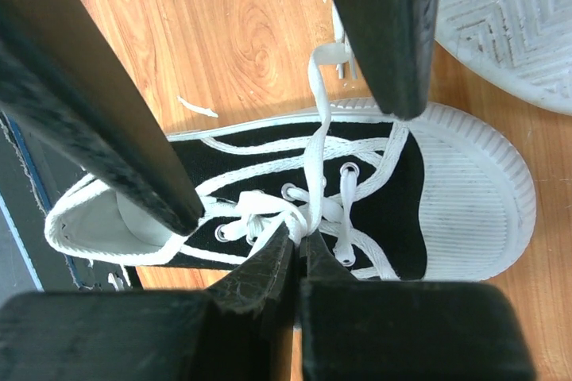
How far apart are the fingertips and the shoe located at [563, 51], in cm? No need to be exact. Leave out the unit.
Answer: 12
